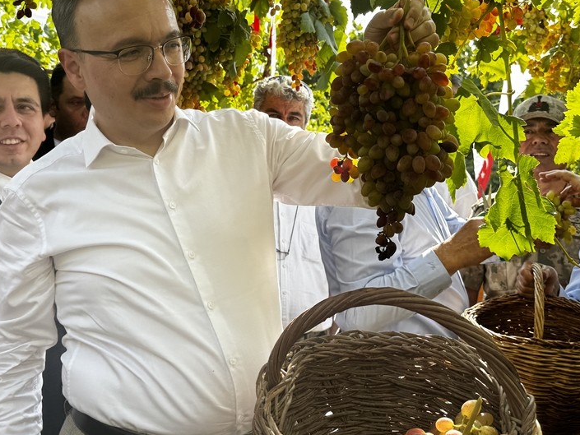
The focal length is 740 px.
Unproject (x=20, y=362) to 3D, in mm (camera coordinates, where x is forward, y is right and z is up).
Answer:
(1953, -710, -380)

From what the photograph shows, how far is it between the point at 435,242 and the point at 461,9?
1527mm

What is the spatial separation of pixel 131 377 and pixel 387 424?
63cm

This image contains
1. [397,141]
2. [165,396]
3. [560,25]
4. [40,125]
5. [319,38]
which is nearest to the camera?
[397,141]

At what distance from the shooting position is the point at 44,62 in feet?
30.4

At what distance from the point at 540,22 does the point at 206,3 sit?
203 cm

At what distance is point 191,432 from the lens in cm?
179

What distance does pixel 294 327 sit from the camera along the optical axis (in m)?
1.59

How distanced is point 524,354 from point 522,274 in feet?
2.39

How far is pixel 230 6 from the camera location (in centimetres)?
230

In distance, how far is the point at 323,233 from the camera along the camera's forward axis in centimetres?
300

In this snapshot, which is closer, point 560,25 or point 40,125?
point 40,125

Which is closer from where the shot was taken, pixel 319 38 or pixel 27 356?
pixel 27 356

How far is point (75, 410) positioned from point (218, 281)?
20.8 inches

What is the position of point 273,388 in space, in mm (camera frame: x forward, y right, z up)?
(1550, -35, -348)

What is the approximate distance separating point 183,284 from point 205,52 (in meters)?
0.80

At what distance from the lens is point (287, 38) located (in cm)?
260

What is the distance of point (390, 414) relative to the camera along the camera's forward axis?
1853mm

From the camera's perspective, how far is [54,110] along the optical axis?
3.88 meters

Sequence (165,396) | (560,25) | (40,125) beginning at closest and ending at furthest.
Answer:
1. (165,396)
2. (40,125)
3. (560,25)

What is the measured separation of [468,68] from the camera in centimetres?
428

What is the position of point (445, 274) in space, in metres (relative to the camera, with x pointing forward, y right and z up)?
(2.76, 0.56, -0.20)
